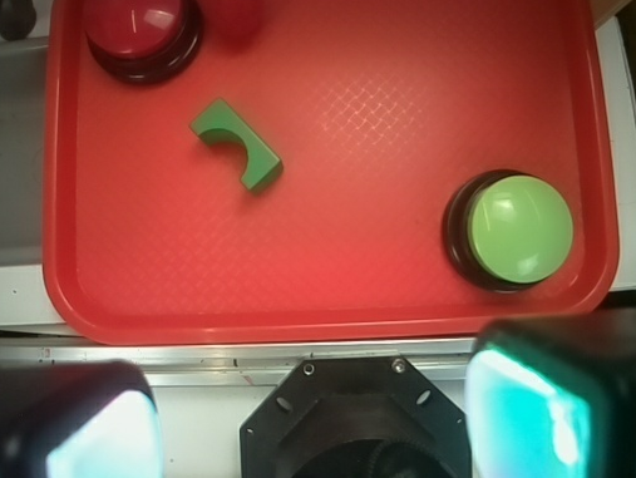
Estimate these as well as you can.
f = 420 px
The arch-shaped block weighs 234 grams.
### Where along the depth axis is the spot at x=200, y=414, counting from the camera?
11.4 inches

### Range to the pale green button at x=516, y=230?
10.3 inches

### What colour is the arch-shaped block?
The arch-shaped block is green.

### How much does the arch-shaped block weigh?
The arch-shaped block weighs 234 grams.

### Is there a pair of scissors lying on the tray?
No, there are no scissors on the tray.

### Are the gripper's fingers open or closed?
Open, wide apart

